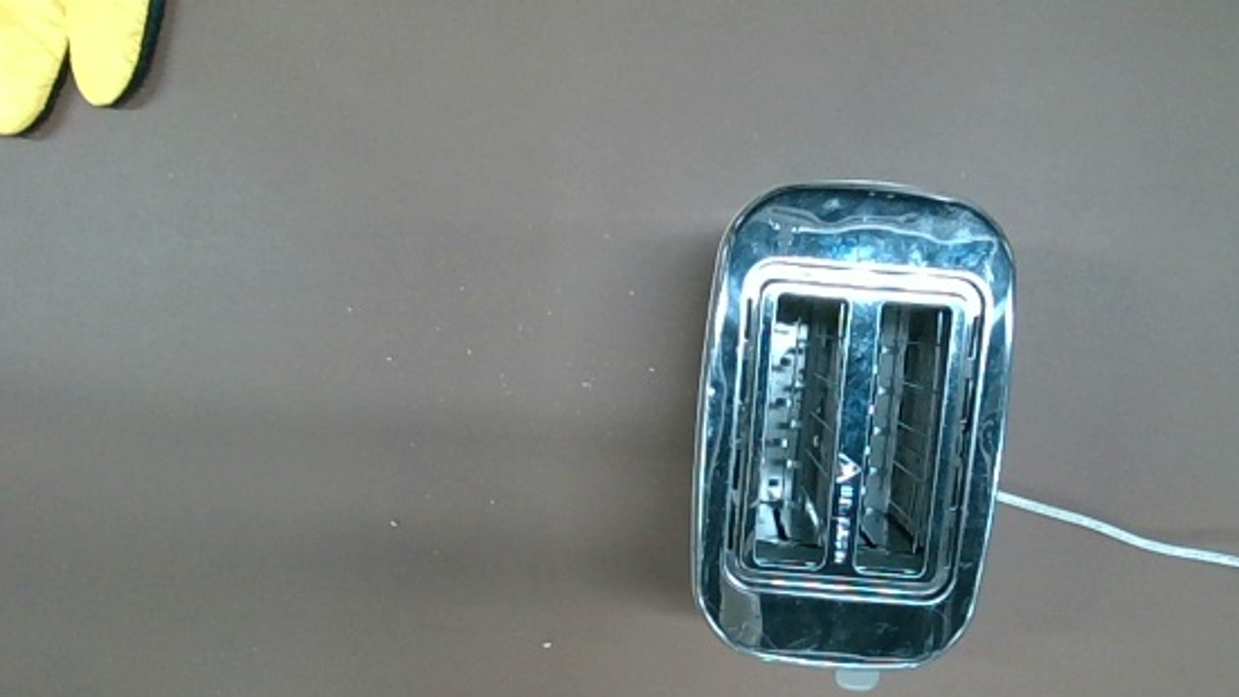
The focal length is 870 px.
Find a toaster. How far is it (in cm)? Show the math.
Pixel: (860, 453)
Edge pixels: (833, 666), (868, 186)
Size in the image = √((868 - 833)² + (666 - 186)²) = 481 px
True size ≈ 24.5 cm
Depth = focal length · true size / size in the image = 870 · 24.5 / 481 = 44.3 cm
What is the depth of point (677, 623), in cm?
64.6
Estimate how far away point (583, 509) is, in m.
0.635
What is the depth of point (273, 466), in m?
0.633
